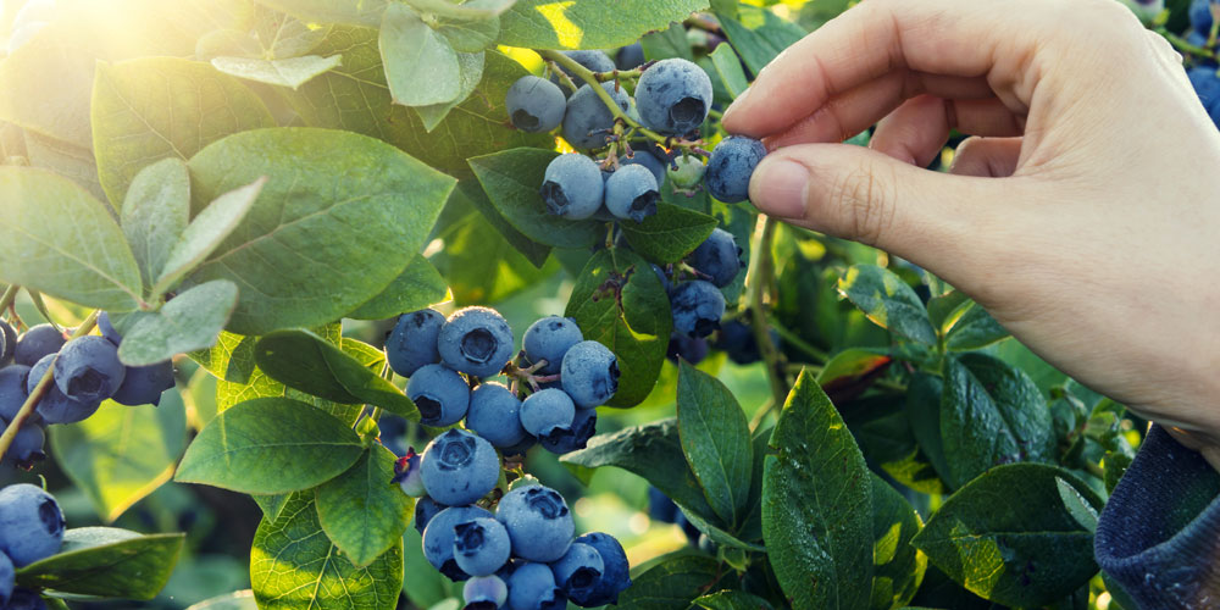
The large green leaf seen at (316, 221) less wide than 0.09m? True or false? True
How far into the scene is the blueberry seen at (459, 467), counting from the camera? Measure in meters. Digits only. 0.255
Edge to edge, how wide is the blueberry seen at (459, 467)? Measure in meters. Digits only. 0.016
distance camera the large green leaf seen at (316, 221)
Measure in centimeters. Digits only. 23.5
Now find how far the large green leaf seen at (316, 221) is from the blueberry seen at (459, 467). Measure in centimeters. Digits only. 6.0
